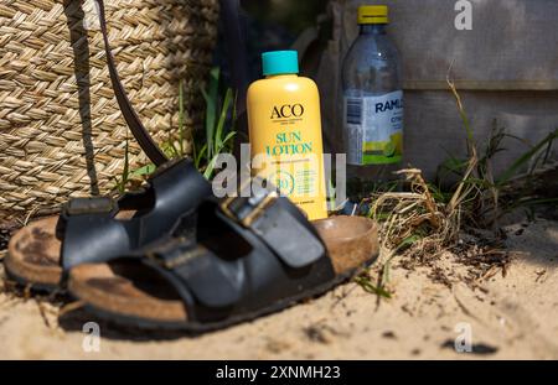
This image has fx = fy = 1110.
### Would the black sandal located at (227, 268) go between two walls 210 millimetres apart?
Yes

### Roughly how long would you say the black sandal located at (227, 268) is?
241 millimetres

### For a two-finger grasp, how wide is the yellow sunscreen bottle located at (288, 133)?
67 millimetres

